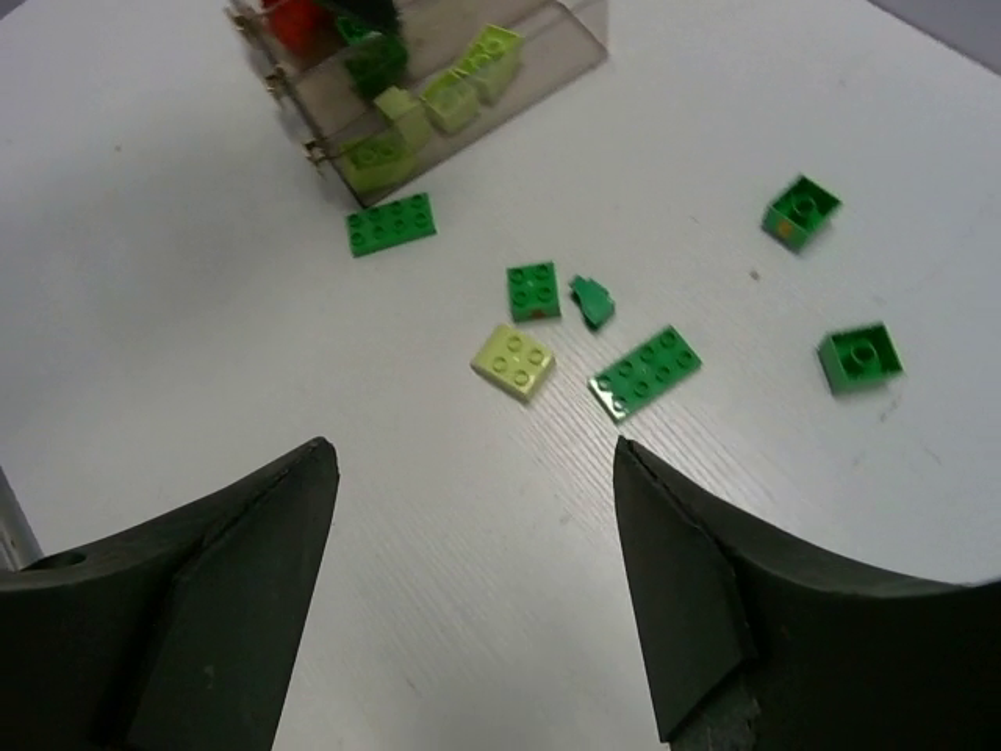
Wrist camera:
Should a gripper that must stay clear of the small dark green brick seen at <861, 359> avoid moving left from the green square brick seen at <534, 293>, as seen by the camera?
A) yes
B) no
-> B
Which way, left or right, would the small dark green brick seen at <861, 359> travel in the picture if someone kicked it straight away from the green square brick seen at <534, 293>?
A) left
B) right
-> B
